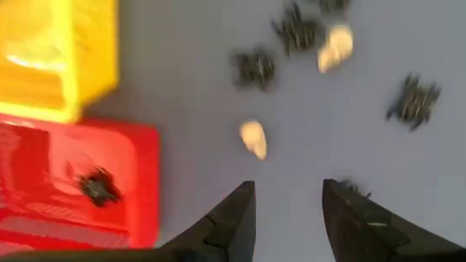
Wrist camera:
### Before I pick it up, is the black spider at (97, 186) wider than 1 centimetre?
Yes.

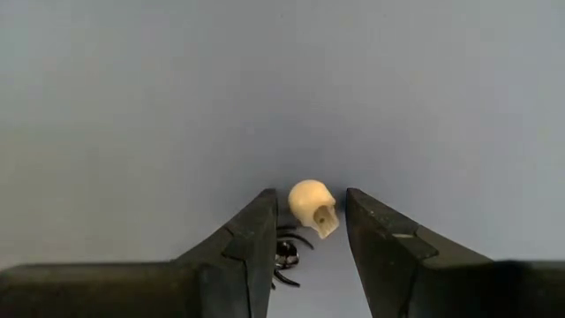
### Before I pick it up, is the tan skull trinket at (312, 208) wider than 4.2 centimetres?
No.

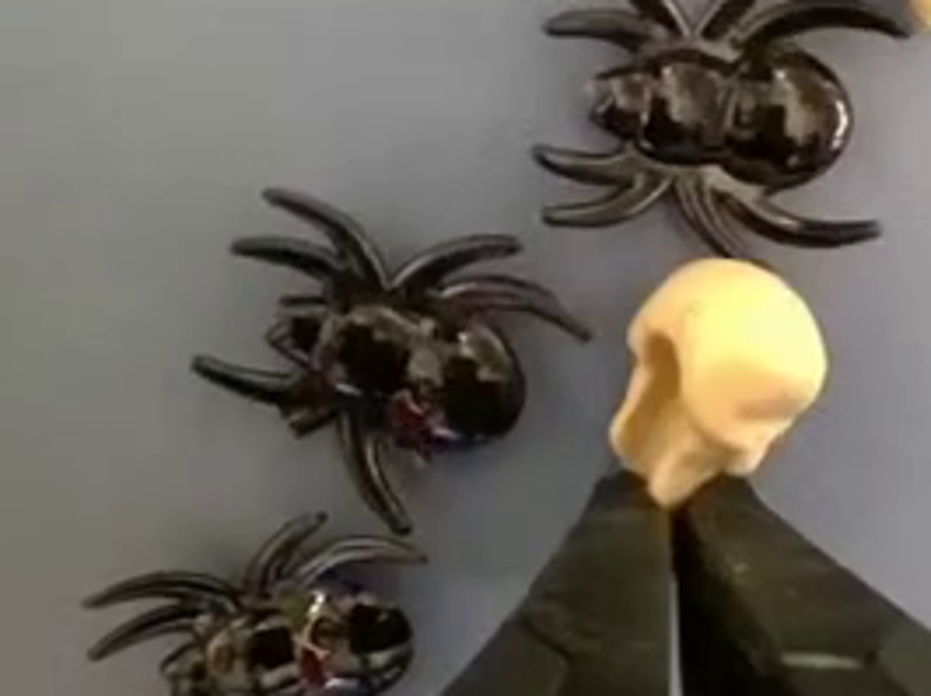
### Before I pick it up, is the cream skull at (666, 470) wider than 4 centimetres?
No.

